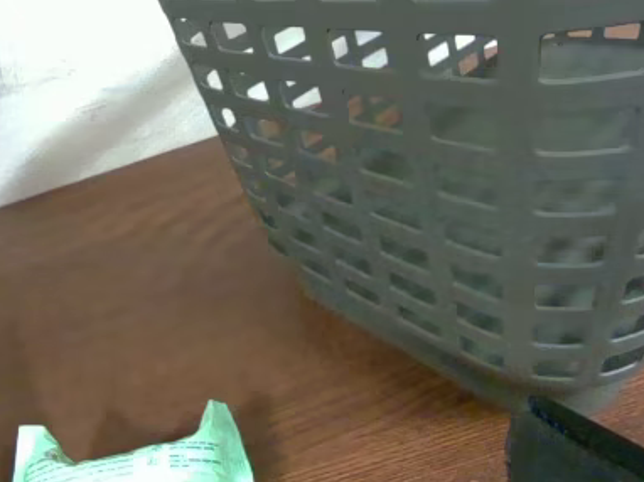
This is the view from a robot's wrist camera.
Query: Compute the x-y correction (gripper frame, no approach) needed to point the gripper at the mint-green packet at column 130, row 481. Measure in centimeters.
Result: 4.7 cm to the left, 12.3 cm down
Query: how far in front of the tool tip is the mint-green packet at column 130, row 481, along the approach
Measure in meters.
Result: 0.092 m
